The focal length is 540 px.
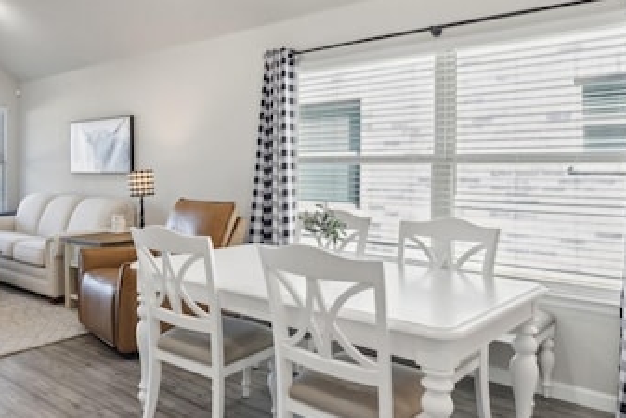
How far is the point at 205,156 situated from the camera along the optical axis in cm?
484

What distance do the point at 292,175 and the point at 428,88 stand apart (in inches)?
45.9

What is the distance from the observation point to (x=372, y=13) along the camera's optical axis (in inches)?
151

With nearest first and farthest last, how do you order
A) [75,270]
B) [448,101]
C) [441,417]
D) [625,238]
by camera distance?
1. [441,417]
2. [625,238]
3. [448,101]
4. [75,270]

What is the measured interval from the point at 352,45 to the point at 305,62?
41cm

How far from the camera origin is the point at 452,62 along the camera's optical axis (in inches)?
141

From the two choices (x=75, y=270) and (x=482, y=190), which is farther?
(x=75, y=270)

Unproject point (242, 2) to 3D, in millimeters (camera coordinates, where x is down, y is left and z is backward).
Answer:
(-1648, 573, -4138)

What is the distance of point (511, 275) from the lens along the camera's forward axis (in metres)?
3.49

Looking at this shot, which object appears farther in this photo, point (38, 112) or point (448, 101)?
point (38, 112)

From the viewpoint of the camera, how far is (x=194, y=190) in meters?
4.96

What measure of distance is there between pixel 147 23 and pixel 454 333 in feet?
13.5

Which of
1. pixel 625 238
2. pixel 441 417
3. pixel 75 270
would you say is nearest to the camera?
pixel 441 417

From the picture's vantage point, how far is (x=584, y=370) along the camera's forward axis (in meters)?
3.32

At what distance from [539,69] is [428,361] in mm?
2156

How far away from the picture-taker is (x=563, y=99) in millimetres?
3308

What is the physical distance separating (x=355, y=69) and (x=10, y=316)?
3.44 m

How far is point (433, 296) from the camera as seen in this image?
229 centimetres

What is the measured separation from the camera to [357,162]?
13.2 ft

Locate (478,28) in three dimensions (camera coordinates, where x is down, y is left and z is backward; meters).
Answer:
(-1.10, -0.96, -3.43)

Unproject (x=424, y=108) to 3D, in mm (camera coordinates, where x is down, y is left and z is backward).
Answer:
(-680, -701, -3747)

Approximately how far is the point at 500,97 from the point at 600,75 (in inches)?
19.4
